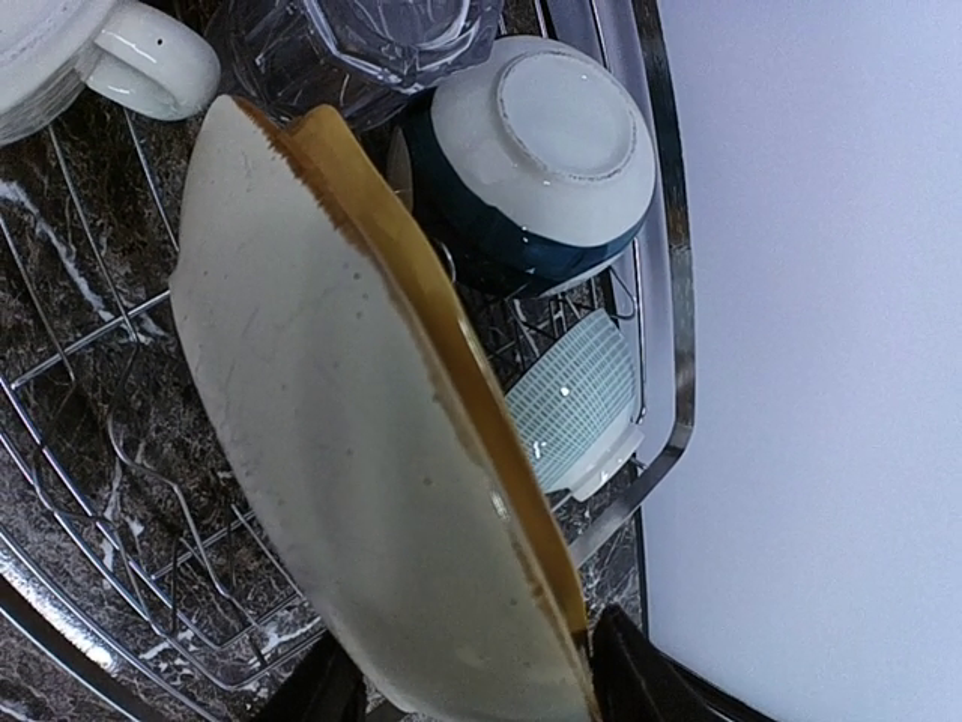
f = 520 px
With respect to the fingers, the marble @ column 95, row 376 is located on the left.
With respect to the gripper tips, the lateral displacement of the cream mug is 8 cm to the left.
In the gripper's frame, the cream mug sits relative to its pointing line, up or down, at 12 cm up.
